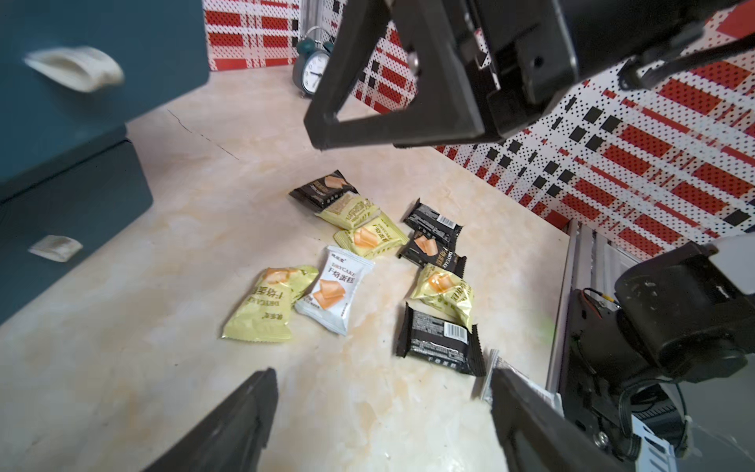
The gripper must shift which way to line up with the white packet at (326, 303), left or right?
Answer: left
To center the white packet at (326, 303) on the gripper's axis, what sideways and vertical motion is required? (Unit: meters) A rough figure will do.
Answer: 0.05 meters to the left / 0.08 meters down
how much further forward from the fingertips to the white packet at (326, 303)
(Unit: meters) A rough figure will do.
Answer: approximately 0.13 meters
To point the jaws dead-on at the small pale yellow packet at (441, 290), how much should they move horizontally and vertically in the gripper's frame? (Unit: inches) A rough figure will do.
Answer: 3 inches to the right / 4 inches down
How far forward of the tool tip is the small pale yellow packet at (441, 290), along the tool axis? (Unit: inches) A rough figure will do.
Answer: approximately 7 inches
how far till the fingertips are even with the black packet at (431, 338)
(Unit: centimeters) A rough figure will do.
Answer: approximately 13 centimeters
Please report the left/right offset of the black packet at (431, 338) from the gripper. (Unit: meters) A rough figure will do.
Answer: 0.05 meters to the right
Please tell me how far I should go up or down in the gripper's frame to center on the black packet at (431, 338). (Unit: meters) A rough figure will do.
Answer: 0.12 meters down
